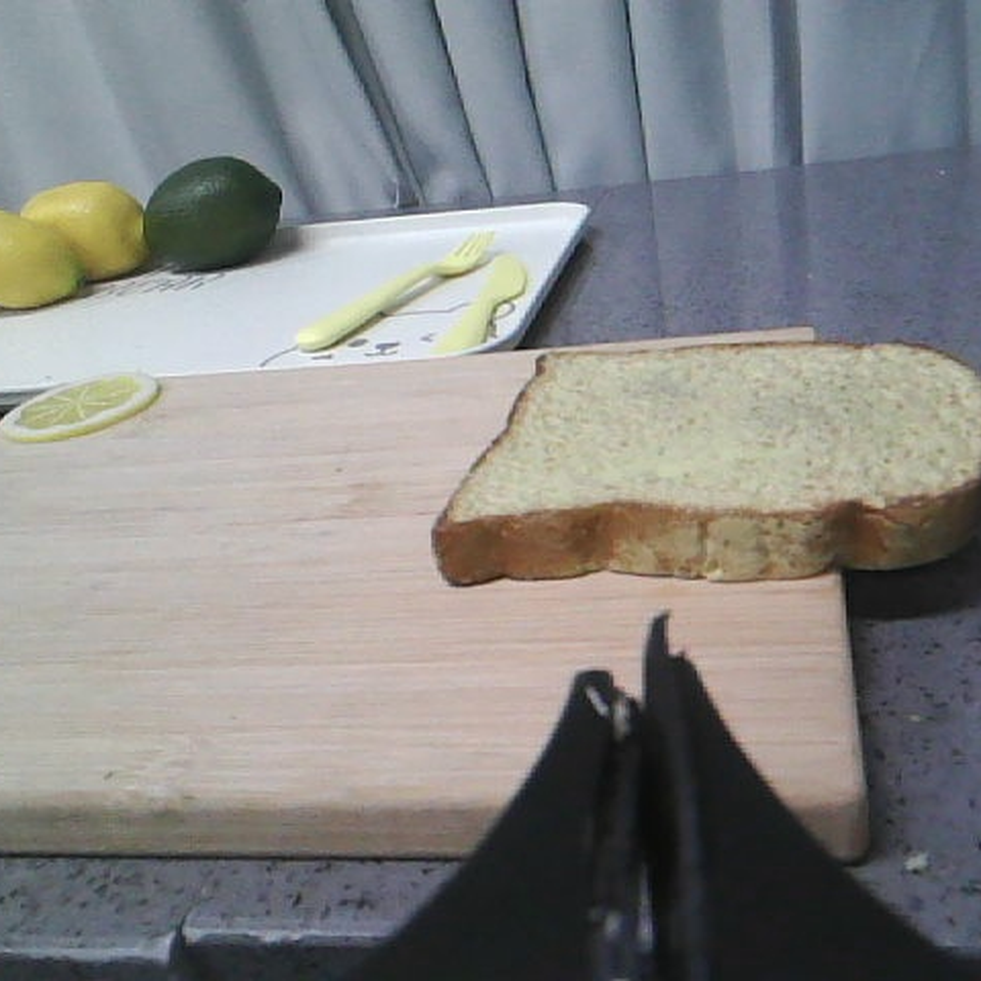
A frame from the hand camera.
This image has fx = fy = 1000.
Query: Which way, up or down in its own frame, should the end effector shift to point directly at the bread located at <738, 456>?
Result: Down.
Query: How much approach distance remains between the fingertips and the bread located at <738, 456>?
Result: Around 0.158 m.
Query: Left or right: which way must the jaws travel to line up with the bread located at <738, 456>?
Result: Right.
